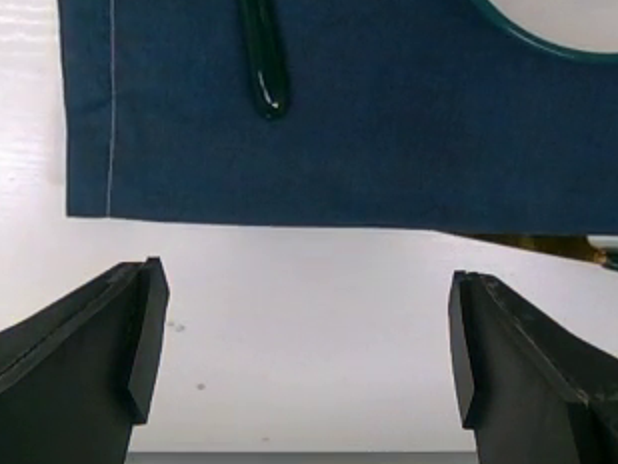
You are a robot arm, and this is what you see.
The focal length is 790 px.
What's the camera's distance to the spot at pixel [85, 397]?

around 0.117 meters

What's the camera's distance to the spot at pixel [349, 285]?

around 0.398 meters

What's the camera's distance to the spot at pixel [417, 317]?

around 0.412 meters

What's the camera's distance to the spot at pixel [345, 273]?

around 0.394 meters

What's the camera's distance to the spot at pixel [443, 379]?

around 0.434 meters

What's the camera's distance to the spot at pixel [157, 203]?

around 0.359 meters

